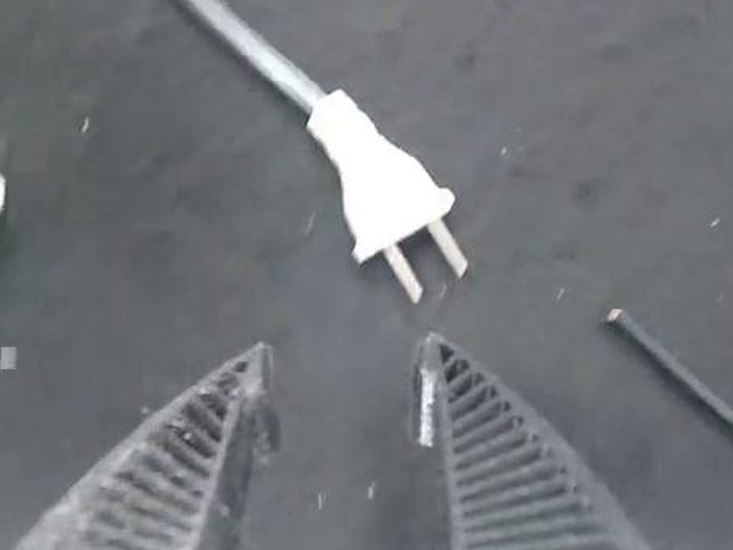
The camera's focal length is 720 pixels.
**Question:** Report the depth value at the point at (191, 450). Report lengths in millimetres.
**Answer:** 101

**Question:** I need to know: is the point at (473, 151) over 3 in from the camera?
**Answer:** Yes

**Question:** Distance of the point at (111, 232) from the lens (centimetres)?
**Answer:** 17.0

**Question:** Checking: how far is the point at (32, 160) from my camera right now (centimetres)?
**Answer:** 17.0

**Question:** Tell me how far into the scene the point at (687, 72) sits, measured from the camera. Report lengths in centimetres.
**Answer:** 19.8

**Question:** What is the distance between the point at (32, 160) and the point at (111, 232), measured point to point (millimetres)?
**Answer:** 26

